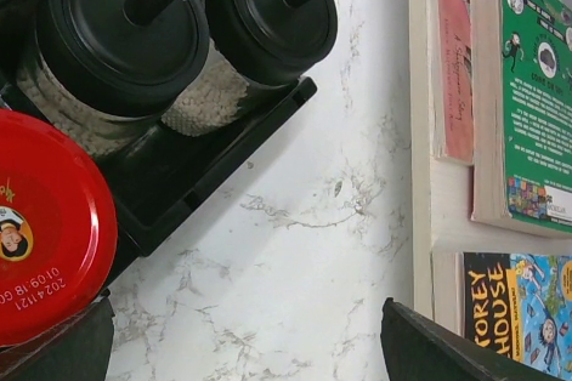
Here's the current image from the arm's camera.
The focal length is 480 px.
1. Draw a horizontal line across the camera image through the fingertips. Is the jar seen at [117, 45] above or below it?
above
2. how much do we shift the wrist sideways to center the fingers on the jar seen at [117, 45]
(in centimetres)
4.5 left
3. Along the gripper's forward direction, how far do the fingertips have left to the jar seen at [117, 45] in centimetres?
8.4
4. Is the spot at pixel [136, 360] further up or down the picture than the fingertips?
down
